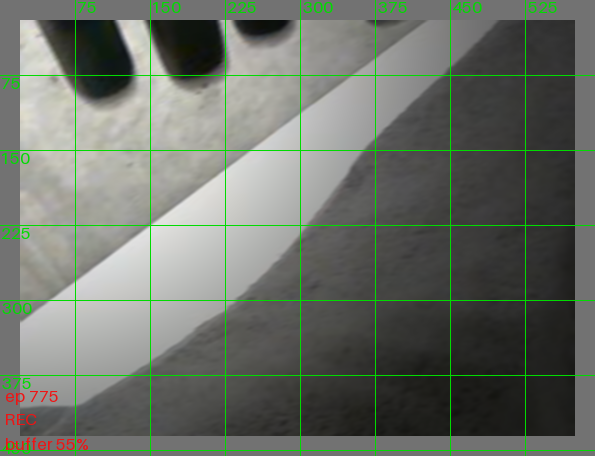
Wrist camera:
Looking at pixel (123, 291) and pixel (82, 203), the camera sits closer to pixel (123, 291).
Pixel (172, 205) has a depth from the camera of 70 cm.
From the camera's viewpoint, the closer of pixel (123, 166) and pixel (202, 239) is pixel (202, 239).
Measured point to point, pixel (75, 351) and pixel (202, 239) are 12 cm apart.
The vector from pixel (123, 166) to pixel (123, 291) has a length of 15 cm.
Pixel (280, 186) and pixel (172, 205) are 15 cm apart.
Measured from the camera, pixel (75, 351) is 52 cm away.
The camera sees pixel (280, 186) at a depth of 59 cm.
